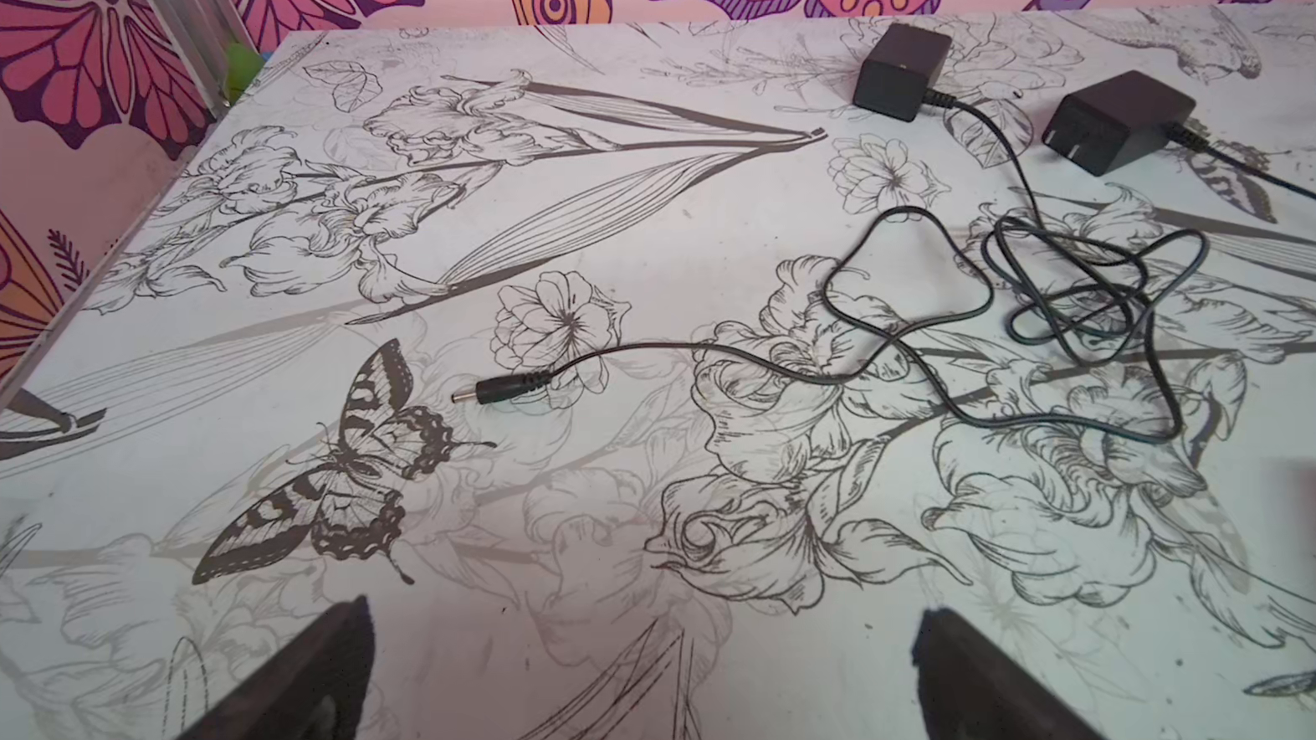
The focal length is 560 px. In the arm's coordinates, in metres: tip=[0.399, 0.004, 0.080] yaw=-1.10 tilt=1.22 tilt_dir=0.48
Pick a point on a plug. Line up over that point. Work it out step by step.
Plug: pixel (1114, 122)
Going straight down, the gripper lands at: (641, 727)
Offset right in the image ≈ 0.223 m
Offset up in the image ≈ 0.209 m
Image right, in the arm's axes = (cos(yaw), sin(yaw)) = (cos(-1.10), sin(-1.10)) = (0.454, -0.891)
Image up, in the arm's axes = (-sin(yaw), cos(yaw)) = (0.891, 0.454)
Move = offset right × image right + offset up × image up = 0.223 × (0.454, -0.891) + 0.209 × (0.891, 0.454) = (0.287, -0.104) m
New position = tip + move = (0.399, 0.004) + (0.287, -0.104) = (0.686, -0.100) m
Distance to move = √(0.287² + (-0.104)²) = 0.305 m
Lined up to begin with (within 0.02 m)? 0.305 ≥ 0.02, so no
